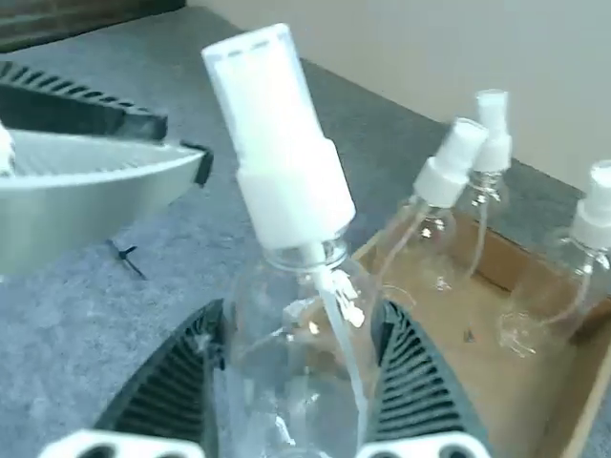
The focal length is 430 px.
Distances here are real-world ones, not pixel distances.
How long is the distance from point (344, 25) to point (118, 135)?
0.439 m

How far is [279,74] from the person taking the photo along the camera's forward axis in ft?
0.251

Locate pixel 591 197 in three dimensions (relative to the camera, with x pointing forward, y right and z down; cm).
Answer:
(20.0, 12.8, -1.5)

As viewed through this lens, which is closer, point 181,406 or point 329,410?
point 181,406

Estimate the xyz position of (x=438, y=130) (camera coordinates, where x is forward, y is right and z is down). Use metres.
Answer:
(0.474, 0.135, -0.109)

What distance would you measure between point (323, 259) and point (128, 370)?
0.721 feet

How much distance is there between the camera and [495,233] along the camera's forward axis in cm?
31.1

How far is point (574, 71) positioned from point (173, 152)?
37.0 cm

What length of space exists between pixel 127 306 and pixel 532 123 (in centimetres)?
39.3

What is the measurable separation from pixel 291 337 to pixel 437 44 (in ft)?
1.406

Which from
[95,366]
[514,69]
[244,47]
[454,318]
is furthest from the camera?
[514,69]

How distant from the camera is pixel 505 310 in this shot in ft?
0.984

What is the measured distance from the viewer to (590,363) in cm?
25.8

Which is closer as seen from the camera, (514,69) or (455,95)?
(514,69)

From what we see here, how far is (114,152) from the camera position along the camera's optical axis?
0.136 metres

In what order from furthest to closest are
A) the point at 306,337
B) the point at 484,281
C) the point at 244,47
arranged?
the point at 484,281 > the point at 306,337 > the point at 244,47

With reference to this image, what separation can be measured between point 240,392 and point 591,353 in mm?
250

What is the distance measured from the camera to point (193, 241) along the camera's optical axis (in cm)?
33.6

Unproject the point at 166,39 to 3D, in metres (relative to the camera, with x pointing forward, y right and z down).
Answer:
(0.584, -0.202, -0.257)

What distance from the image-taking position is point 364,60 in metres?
0.513

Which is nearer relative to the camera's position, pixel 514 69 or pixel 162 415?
pixel 162 415

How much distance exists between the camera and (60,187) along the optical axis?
0.090 meters

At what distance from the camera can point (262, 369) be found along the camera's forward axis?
102 millimetres
